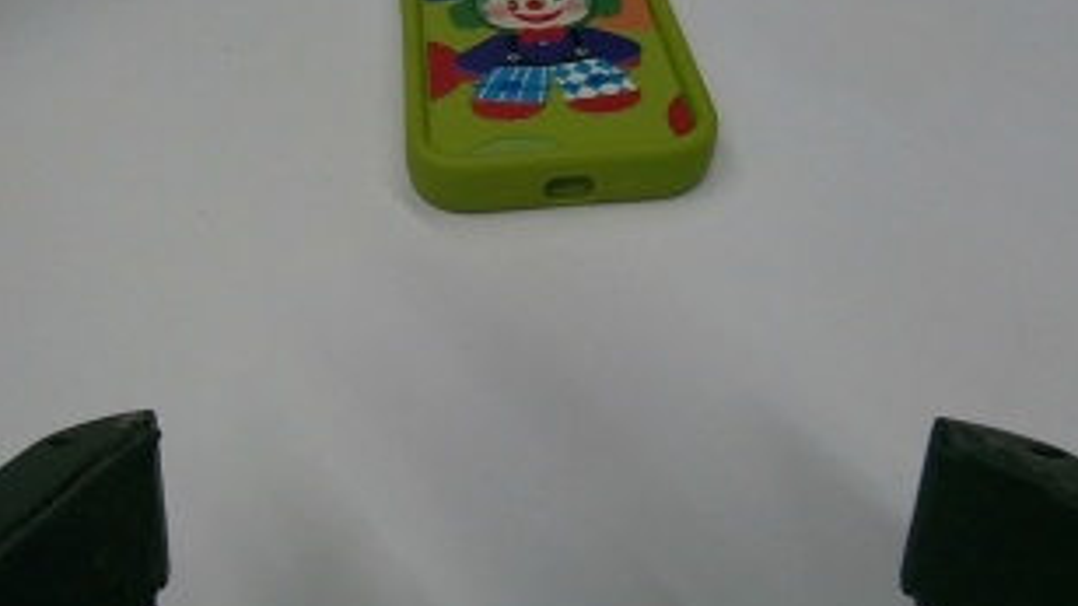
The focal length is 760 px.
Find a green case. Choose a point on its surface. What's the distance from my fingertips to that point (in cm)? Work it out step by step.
Where the fingertips would meet: at (518, 436), depth ≈ 11.2 cm
Green case: at (558, 99), depth ≈ 19.0 cm
Forward = object depth - fingertip depth = 19.0 - 11.2 = 7.8 cm
Right of the fingertips ≈ 1.6 cm
Down from the fingertips ≈ -7.8 cm
Straight-line distance = √(forward² + right² + down²) = √(7.8² + 1.6² + (-7.8)²) = 11.1 cm
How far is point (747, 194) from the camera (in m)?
0.181
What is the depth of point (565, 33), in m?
0.206
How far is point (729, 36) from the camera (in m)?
0.219
